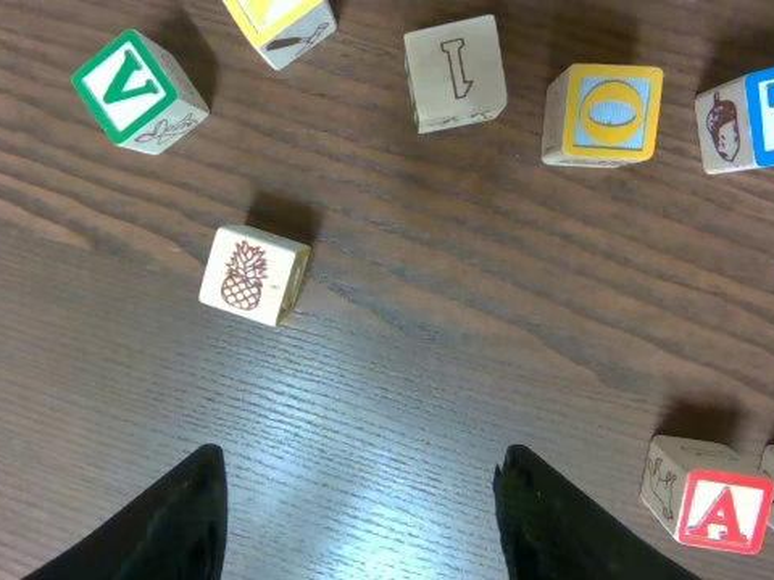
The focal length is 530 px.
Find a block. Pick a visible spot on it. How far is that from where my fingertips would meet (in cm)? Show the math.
Where the fingertips would meet: pixel (351, 475), depth ≈ 9.5 cm
Block: pixel (455, 65), depth ≈ 17.2 cm
Forward = object depth − fingertip depth = 17.2 − 9.5 = 7.7 cm
Right of the fingertips ≈ 3.3 cm
Down from the fingertips ≈ -10.8 cm
Total distance = √(forward² + right² + down²) = √(7.7² + 3.3² + (-10.8)²) = 13.7 cm
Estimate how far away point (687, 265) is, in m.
0.203
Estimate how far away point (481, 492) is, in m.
0.224
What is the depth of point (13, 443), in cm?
24.3
